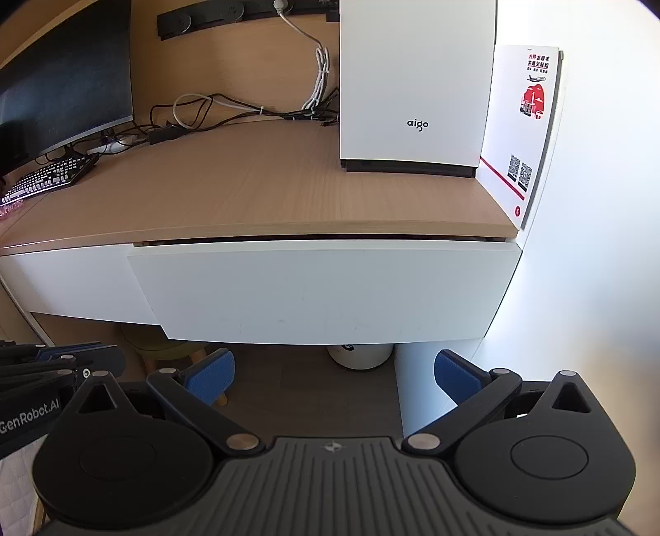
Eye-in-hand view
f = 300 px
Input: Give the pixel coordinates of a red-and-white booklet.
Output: [524, 132]
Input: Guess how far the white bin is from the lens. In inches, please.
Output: 41.3 in.
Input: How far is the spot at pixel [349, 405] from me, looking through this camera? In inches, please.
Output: 40.4 in.
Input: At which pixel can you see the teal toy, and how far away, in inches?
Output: I can't answer that: there isn't a teal toy in the photo.
